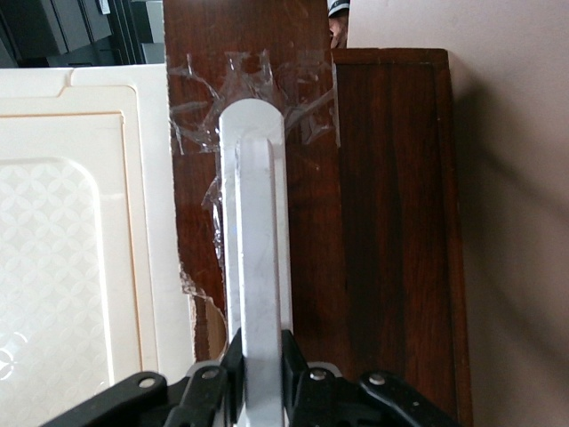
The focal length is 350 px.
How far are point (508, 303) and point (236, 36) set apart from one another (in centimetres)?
22.7

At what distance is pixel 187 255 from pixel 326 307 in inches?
2.86

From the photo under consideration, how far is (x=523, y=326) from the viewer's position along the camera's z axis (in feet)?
0.696

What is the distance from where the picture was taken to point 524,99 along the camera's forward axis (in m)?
0.196

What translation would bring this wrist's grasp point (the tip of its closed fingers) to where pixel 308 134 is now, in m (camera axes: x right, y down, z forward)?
(0.022, -0.093, 0.002)

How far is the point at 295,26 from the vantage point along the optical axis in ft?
0.526

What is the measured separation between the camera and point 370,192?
0.258 metres

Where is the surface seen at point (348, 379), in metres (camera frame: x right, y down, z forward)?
(0.032, 0.084, 0.179)

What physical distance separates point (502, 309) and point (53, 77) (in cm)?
34.9

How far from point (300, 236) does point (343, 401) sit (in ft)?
0.262

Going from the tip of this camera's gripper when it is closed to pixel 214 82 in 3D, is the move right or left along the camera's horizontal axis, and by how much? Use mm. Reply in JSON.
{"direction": "left", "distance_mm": 21}

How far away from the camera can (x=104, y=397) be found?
0.328 feet

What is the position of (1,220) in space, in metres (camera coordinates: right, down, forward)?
(-0.207, 0.001, 0.248)

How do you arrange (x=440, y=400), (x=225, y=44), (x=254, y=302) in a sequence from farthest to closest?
(x=440, y=400)
(x=225, y=44)
(x=254, y=302)

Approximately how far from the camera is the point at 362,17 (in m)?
0.424

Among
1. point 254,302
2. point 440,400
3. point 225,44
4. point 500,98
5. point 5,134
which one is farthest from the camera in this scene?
point 440,400

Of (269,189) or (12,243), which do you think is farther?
(12,243)

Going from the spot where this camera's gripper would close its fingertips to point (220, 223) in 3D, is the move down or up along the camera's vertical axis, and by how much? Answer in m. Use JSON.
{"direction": "up", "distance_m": 0.050}

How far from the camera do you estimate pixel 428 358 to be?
26.4 cm

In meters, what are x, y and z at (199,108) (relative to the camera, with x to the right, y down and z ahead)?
(-0.041, -0.051, 0.160)

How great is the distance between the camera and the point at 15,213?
24.9cm

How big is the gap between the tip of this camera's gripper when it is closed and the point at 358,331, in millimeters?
120

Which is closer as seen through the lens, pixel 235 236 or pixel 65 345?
pixel 235 236

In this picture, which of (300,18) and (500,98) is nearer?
(300,18)

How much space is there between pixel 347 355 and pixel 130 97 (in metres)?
0.227

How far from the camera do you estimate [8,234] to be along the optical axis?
0.249 meters

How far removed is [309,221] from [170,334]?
0.516 feet
